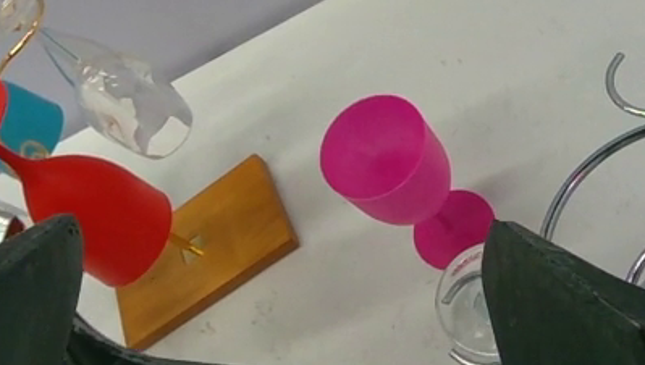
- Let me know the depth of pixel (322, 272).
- 672 mm
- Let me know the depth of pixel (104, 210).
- 496 mm
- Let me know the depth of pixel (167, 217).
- 536 mm
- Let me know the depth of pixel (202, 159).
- 817 mm
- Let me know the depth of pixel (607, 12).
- 639 mm
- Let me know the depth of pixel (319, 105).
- 764 mm
